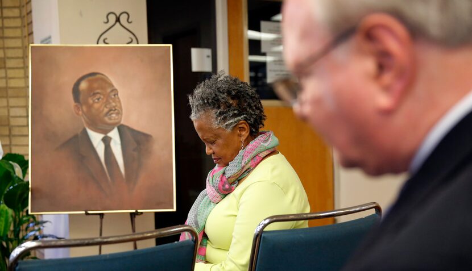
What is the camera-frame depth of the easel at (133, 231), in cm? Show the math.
Edge pixels: (84, 212), (143, 212)
Physical span across the view ≈ 34.9 cm
Apparent span = 143 - 84 = 59 px
Focal length ≈ 520 px
Depth = focal length × physical span / apparent span = 520 × 34.9 / 59 = 307.6 cm
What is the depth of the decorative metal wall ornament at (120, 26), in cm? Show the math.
Edge pixels: (96, 42), (139, 42)
Physical span across the view ≈ 28.3 cm
Apparent span = 139 - 96 = 43 px
Depth = focal length × physical span / apparent span = 520 × 28.3 / 43 = 342.2 cm
